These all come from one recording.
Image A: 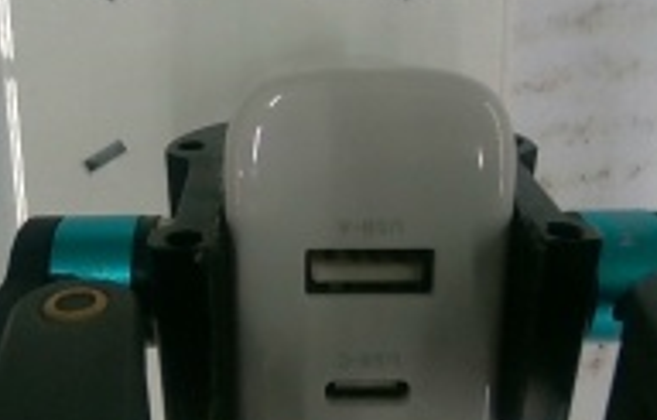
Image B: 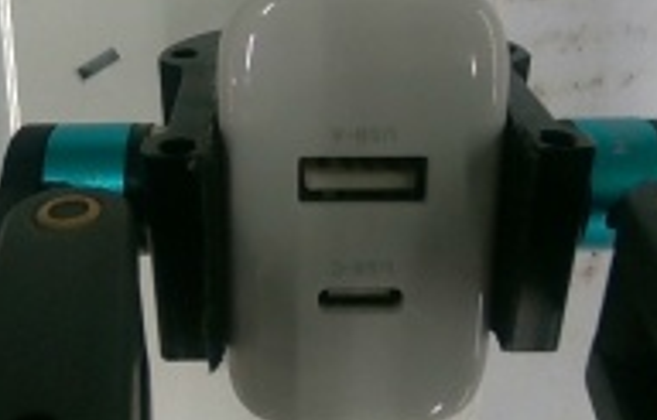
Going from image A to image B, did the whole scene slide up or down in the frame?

up

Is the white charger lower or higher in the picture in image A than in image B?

lower

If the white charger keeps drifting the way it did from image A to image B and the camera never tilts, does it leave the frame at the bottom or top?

top

